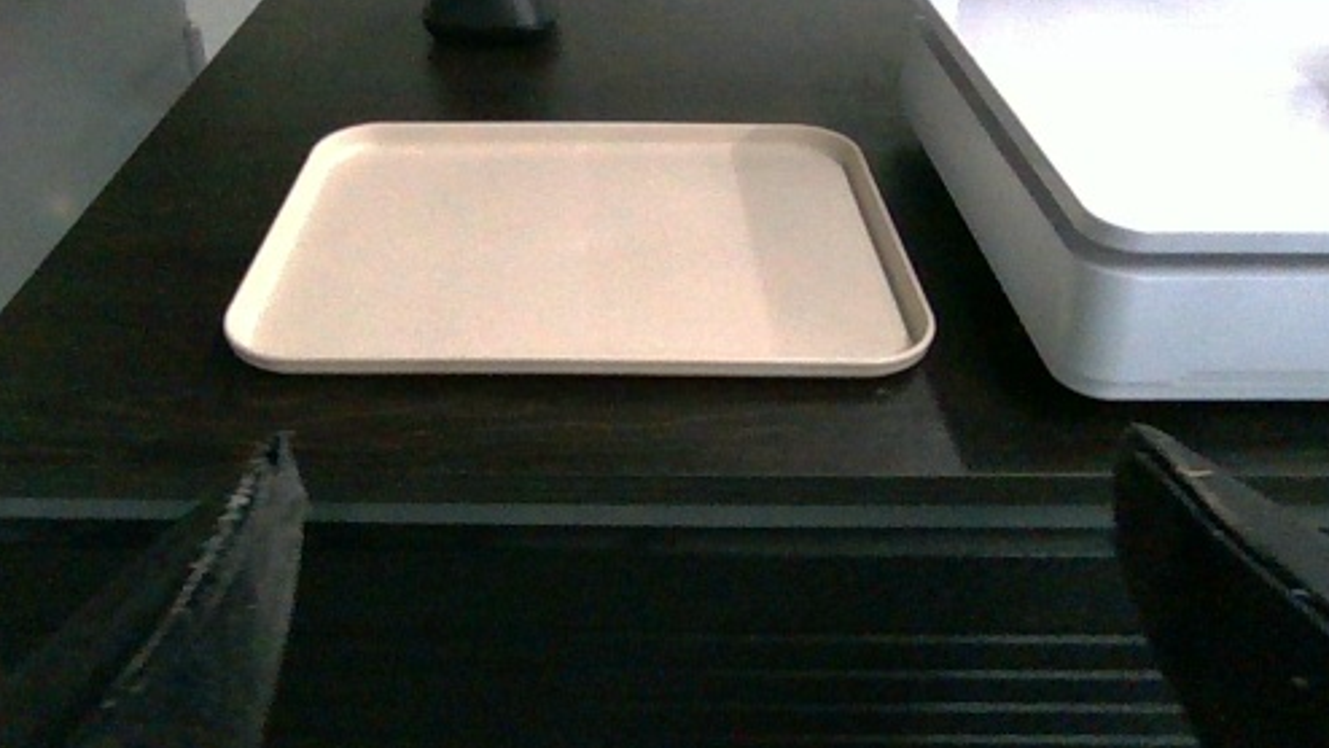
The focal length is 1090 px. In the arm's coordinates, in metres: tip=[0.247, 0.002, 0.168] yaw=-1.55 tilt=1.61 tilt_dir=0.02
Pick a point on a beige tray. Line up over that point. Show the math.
Beige tray: at (431, 246)
Going straight down, the gripper lands: below the image
Offset right in the image ≈ -0.089 m
Offset up in the image ≈ 0.392 m
Image right, in the arm's axes = (cos(yaw), sin(yaw)) = (cos(-1.55), sin(-1.55)) = (0.021, -1.000)
Image up, in the arm's axes = (-sin(yaw), cos(yaw)) = (1.000, 0.021)
Move = offset right × image right + offset up × image up = -0.089 × (0.021, -1.000) + 0.392 × (1.000, 0.021) = (0.390, 0.097) m
New position = tip + move = (0.247, 0.002) + (0.390, 0.097) = (0.637, 0.099) m
Distance to move = √(0.390² + 0.097²) = 0.402 m
Lined up already (within 0.02 m)? 0.402 ≥ 0.02, so no
